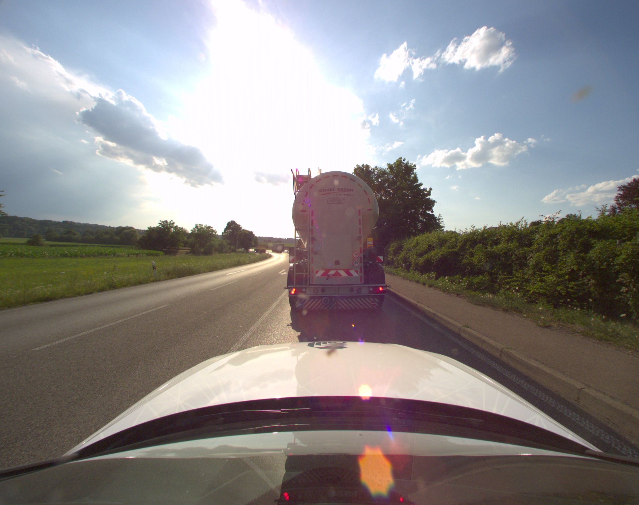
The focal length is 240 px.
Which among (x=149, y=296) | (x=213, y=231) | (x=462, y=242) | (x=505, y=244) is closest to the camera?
(x=505, y=244)

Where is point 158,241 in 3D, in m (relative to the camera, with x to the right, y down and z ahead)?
(-45.07, -2.73, 64.94)

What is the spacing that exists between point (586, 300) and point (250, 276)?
1437 cm

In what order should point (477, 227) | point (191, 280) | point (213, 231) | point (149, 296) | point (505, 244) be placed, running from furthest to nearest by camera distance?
point (213, 231) → point (191, 280) → point (477, 227) → point (149, 296) → point (505, 244)

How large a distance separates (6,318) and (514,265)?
42.7 feet

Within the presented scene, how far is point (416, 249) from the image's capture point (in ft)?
44.8

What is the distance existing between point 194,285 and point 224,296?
3.83 m

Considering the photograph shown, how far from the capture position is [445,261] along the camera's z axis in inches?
397

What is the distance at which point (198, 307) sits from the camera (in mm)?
6690

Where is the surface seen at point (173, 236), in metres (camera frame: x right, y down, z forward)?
(-45.12, -4.46, 71.68)

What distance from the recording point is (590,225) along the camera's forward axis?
216 inches

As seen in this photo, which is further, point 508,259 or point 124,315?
point 508,259

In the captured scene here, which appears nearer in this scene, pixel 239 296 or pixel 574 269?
pixel 574 269

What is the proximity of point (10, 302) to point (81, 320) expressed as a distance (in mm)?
4037

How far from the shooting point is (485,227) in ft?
32.3

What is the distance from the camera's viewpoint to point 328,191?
626 centimetres

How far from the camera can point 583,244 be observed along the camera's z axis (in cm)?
534

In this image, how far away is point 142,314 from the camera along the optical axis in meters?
6.01

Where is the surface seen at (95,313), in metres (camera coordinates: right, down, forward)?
(-5.87, 1.58, 6.14)

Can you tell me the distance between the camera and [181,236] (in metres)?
74.1

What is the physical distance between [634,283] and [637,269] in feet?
0.80

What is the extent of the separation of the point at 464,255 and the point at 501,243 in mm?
1497

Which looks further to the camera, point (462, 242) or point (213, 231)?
point (213, 231)
